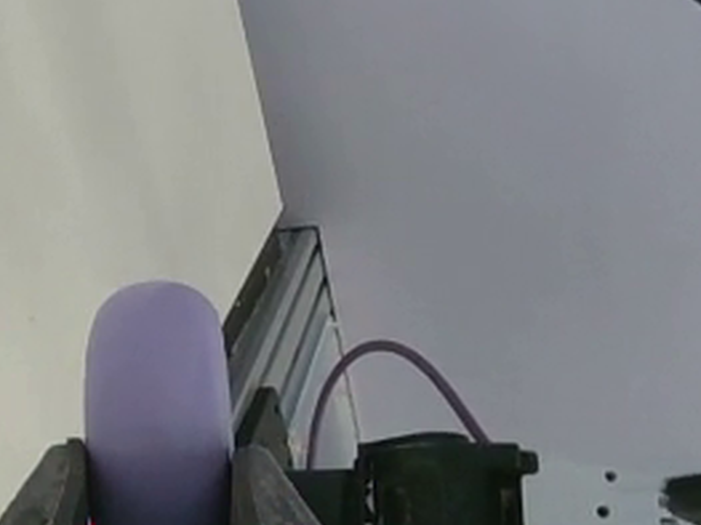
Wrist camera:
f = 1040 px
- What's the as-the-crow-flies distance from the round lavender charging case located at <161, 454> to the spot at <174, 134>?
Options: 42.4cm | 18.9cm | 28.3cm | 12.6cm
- 42.4cm
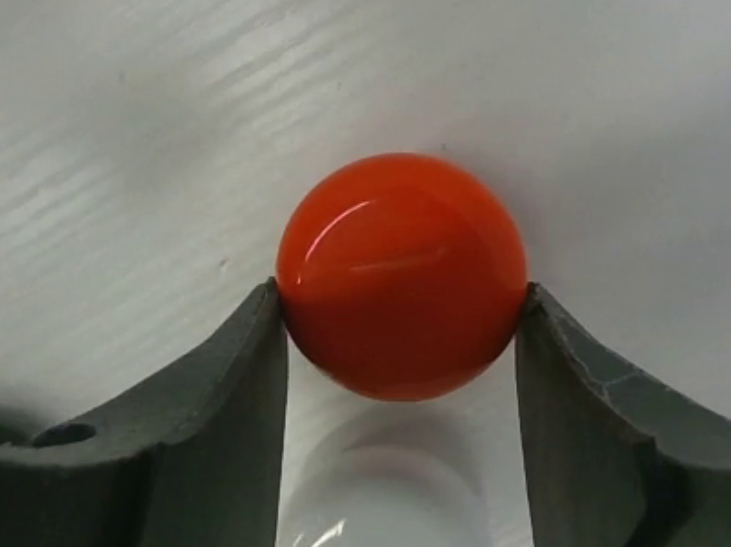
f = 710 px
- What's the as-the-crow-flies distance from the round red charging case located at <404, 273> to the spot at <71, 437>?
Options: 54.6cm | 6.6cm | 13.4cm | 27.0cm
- 6.6cm
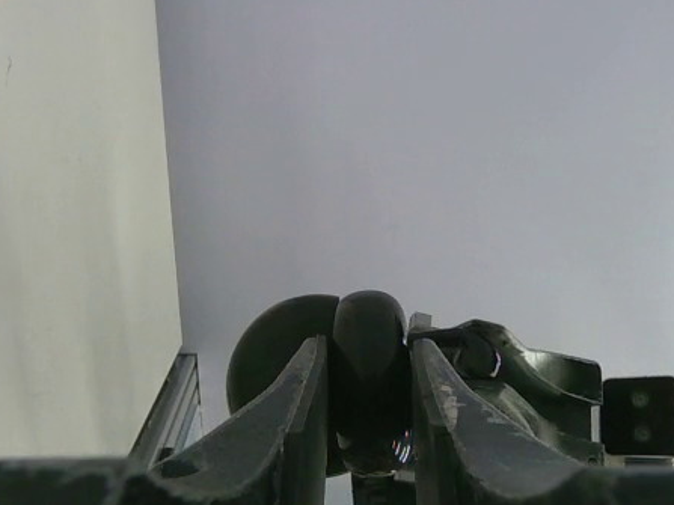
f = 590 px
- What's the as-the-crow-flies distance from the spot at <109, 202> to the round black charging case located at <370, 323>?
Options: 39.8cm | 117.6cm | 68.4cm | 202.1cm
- 39.8cm
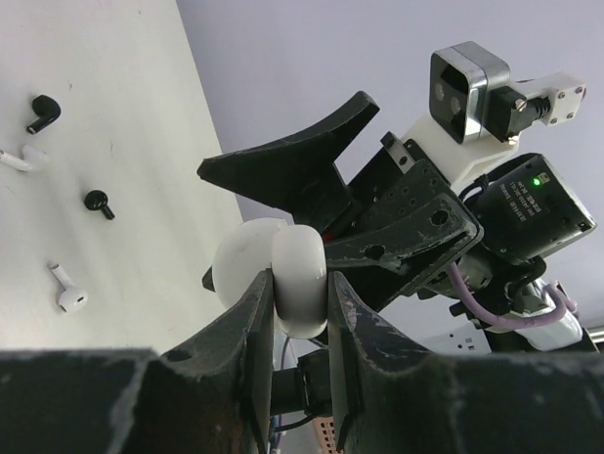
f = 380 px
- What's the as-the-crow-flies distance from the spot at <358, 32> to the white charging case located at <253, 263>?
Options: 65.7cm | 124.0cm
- 65.7cm
